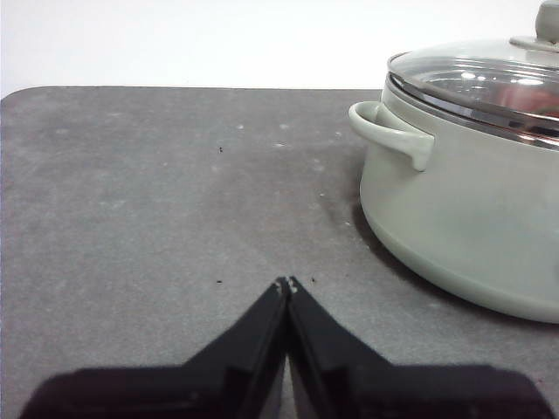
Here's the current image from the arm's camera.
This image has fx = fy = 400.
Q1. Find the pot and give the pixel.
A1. (472,217)

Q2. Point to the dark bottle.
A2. Not in view

